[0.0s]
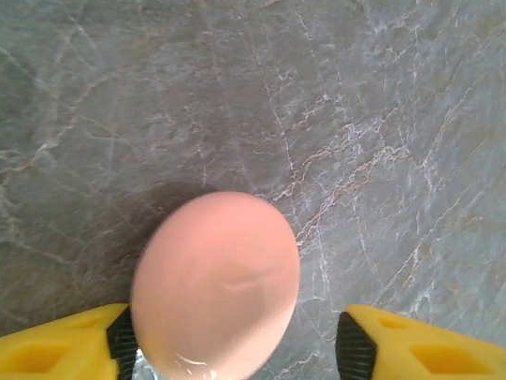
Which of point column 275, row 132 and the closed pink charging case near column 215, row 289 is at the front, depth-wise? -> closed pink charging case near column 215, row 289
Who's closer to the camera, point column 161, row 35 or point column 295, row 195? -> point column 161, row 35
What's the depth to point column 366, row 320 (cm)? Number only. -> 7.6
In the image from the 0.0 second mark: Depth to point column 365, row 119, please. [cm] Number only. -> 14.1
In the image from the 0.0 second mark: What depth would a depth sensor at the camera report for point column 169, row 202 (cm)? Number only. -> 9.5
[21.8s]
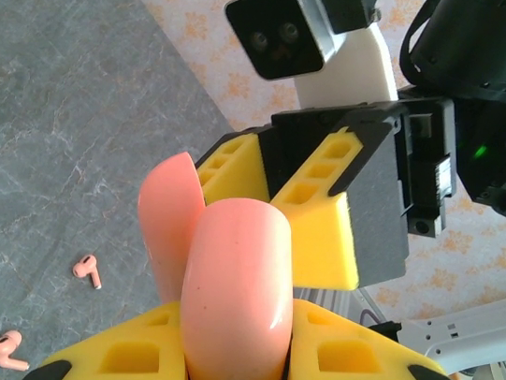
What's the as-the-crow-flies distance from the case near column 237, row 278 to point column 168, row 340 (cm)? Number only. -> 1.9
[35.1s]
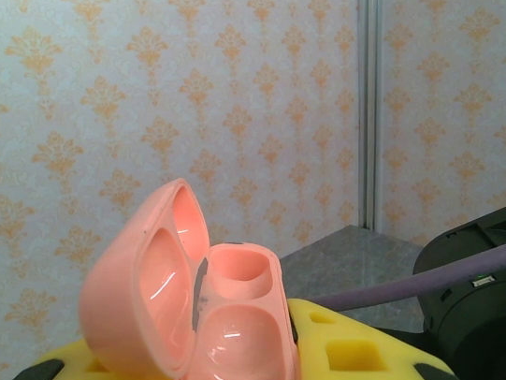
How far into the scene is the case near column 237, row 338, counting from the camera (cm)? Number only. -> 7.2
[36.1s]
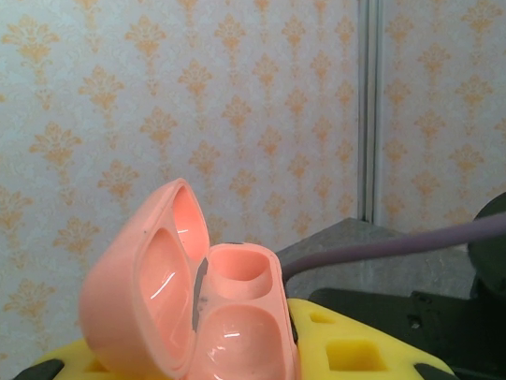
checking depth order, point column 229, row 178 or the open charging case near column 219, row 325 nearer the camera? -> open charging case near column 219, row 325
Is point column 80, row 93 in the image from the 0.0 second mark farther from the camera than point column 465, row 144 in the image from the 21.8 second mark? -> no
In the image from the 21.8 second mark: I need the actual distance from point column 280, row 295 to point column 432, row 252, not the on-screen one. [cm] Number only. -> 79.6
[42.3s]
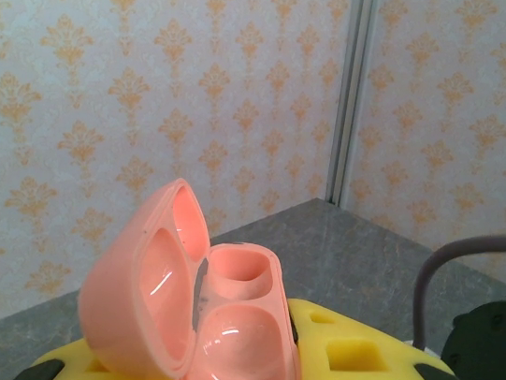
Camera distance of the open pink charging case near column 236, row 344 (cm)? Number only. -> 7.1
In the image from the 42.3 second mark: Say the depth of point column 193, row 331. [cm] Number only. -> 7.0
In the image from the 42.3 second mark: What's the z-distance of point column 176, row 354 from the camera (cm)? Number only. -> 6.2
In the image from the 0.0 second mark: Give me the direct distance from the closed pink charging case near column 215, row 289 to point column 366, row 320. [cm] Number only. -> 3.3
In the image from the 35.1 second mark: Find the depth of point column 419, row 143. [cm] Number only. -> 76.5
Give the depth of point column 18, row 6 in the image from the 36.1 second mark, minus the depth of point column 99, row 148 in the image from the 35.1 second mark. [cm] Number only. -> -8.8
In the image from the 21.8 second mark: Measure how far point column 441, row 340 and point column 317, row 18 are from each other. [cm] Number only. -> 44.3
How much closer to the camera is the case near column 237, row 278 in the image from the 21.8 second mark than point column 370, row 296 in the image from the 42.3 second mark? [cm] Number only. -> 50.7
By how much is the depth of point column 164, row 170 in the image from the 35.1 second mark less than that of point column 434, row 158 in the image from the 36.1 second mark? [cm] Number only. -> 20.7
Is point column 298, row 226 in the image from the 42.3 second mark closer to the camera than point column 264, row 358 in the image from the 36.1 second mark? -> no
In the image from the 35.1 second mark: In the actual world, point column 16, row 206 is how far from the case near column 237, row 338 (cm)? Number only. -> 45.2
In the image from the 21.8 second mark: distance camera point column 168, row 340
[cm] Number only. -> 6.7
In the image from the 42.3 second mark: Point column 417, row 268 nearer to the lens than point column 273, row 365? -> no
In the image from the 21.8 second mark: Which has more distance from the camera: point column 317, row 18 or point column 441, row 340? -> point column 441, row 340
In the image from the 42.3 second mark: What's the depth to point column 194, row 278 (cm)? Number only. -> 8.3
